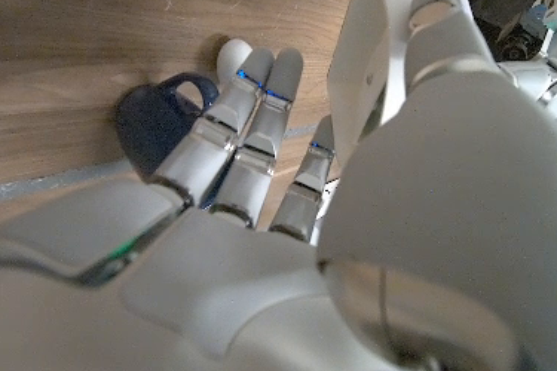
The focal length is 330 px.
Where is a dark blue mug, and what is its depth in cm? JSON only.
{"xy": [161, 123], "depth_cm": 28.8}
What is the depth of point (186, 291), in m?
0.06
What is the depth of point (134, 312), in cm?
5.4
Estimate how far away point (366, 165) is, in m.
0.07
